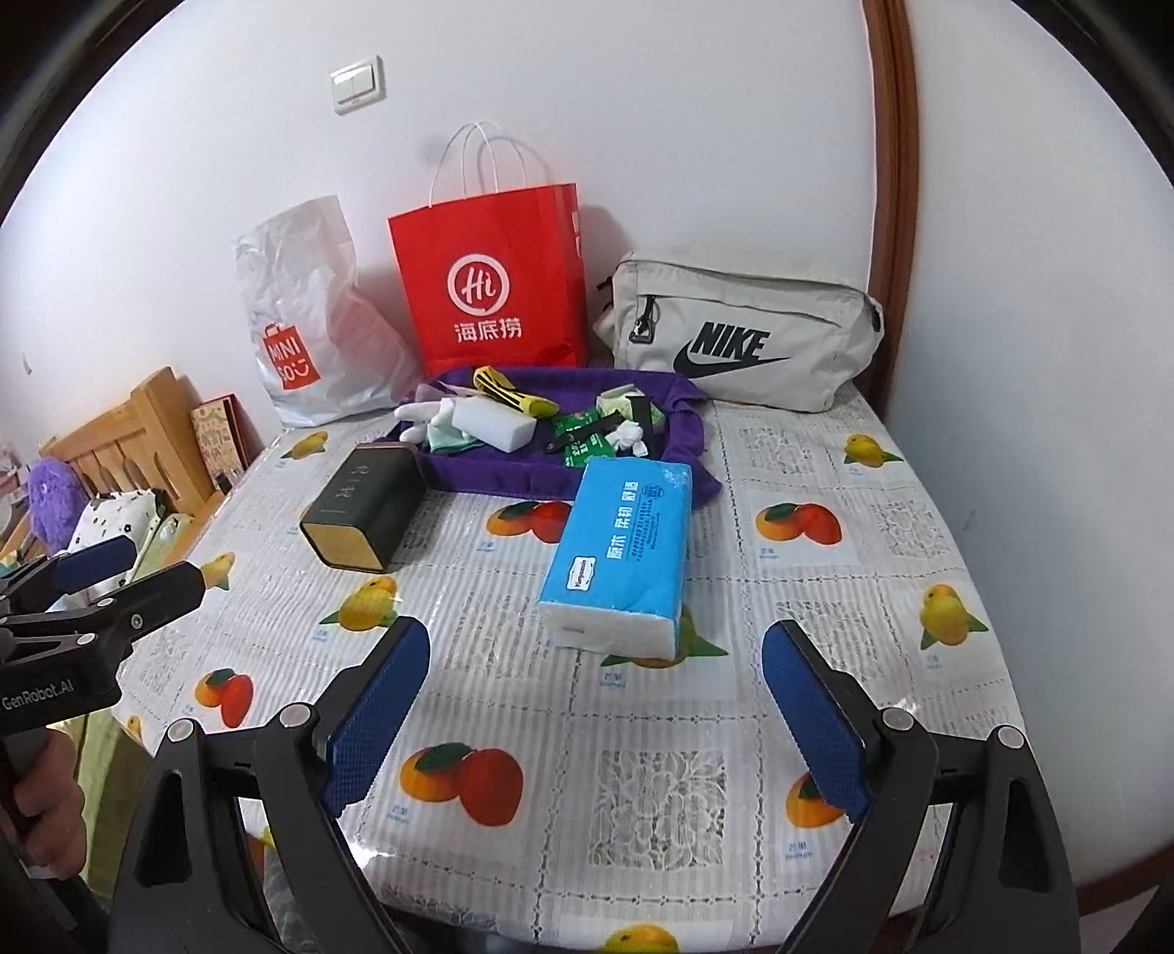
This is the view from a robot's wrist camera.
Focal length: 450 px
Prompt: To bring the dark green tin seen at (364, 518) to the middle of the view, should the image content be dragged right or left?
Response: right

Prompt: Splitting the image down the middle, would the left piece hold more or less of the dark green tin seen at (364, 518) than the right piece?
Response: more

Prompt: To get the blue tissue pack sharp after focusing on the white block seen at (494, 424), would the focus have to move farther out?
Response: no

